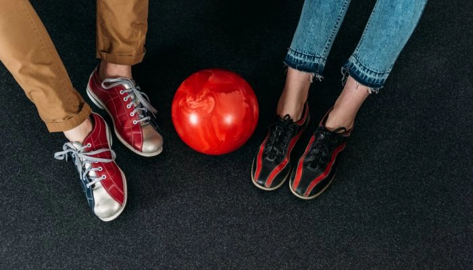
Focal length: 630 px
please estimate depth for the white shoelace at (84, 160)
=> That's 160 cm.
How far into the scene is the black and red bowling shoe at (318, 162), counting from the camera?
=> Approximately 165 cm.
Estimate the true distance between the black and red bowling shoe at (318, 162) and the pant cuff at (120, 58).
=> 58 cm
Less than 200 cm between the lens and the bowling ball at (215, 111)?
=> Yep.
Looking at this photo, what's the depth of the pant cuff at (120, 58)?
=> It's 164 cm away.
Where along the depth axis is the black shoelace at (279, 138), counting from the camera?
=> Around 166 cm.
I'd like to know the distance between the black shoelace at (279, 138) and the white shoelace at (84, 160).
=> Roughly 51 cm in a straight line.
